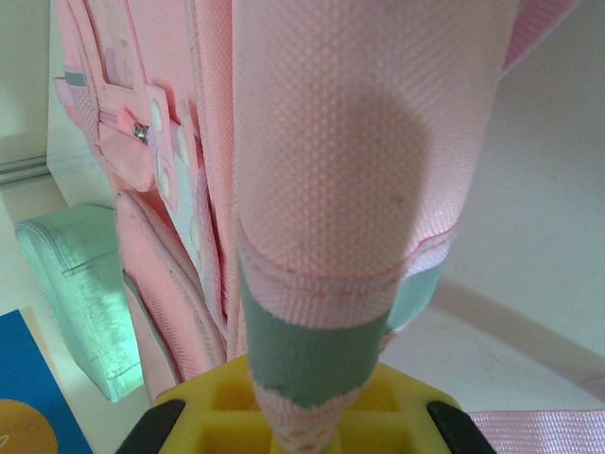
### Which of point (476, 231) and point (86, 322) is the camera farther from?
Point (86, 322)

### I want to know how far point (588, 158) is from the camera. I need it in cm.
About 12.9 centimetres

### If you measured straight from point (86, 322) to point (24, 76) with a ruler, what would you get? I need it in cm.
About 35.6 centimetres

